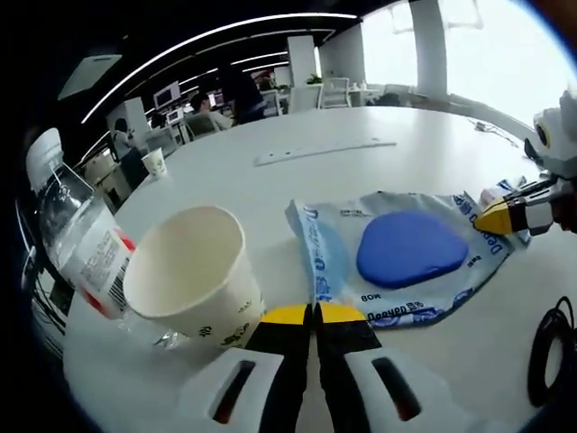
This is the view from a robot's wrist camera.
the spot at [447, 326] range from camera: 3.7 inches
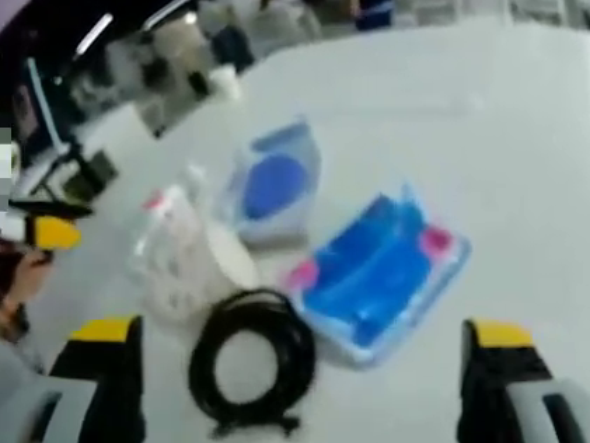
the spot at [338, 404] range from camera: 6.8 inches
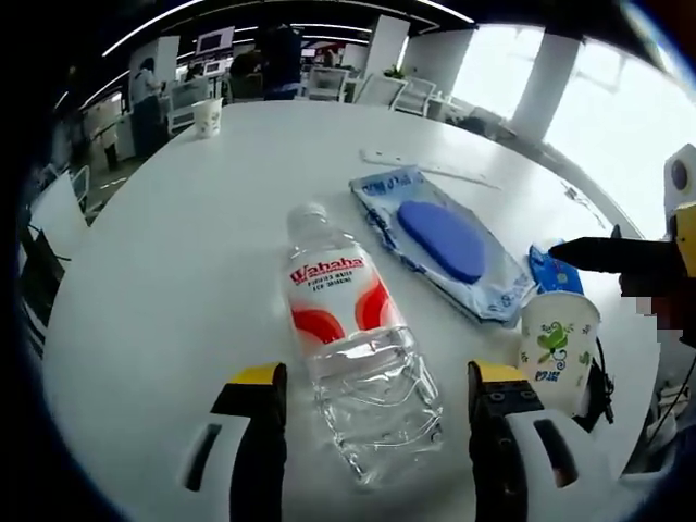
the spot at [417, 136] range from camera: 20.3 inches
